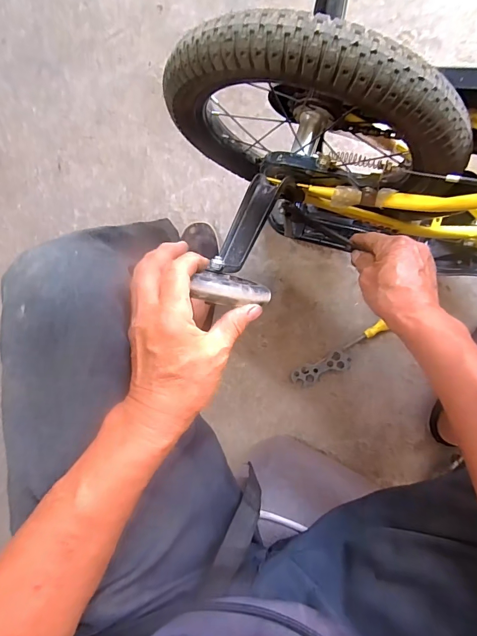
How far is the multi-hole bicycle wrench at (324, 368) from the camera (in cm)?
73.3
